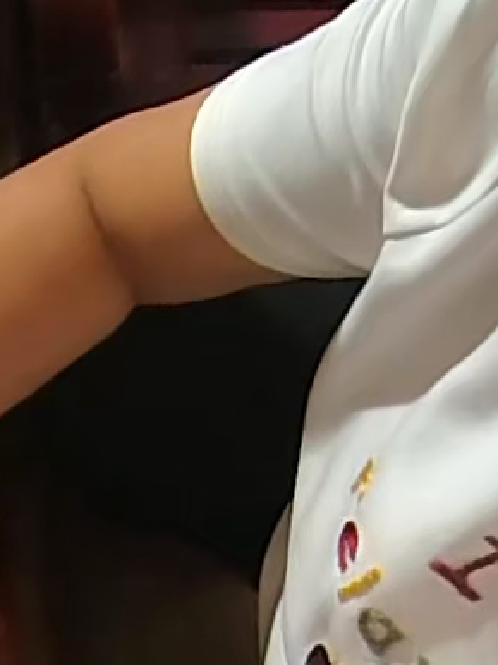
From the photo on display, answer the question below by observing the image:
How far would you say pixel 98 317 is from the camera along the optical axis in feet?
1.367

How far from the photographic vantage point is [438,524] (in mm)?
295

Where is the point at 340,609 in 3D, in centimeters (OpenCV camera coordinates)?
(2.9, 8.7, 33.5)

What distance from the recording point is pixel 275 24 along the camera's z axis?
0.736 m

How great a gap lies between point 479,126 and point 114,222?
0.163m

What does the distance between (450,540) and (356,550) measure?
1.75 inches

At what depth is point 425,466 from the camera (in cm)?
30.6

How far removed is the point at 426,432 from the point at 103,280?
157 millimetres

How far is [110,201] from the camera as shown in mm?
391

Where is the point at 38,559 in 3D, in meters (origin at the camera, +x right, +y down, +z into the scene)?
(-0.170, 0.181, 0.831)

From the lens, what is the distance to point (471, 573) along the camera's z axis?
0.297m

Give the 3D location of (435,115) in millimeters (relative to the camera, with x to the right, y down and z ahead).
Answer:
(52, -61, 284)

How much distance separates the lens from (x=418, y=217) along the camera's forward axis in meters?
0.299

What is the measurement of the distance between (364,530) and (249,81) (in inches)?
6.20

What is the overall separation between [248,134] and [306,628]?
170mm

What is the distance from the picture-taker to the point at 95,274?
40.4cm

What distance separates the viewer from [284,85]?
341 mm

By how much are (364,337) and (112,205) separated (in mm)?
115
